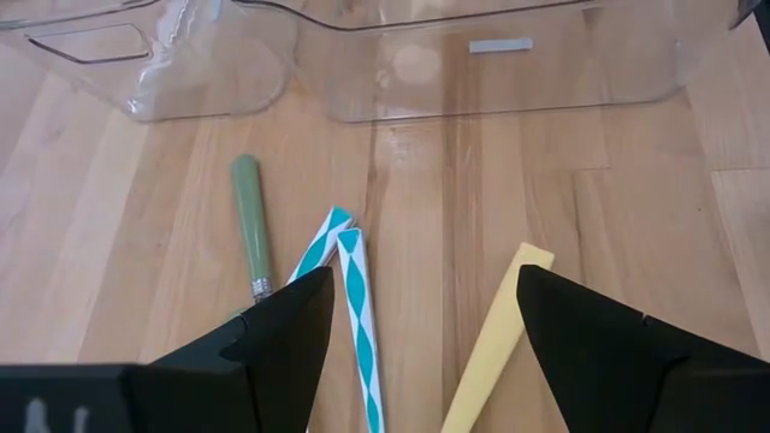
Query: If a detector's box for the green handle at column 249, row 223 landed squarely on the yellow handle at column 496, row 343, is the box displaced to the left or right of where it belongs? Return JSON.
Result: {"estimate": "right"}
Query: Gust hitting the green handle at column 249, row 223 on its outward-facing side: would it move right or left in the photo? Return JSON.
Result: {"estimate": "right"}
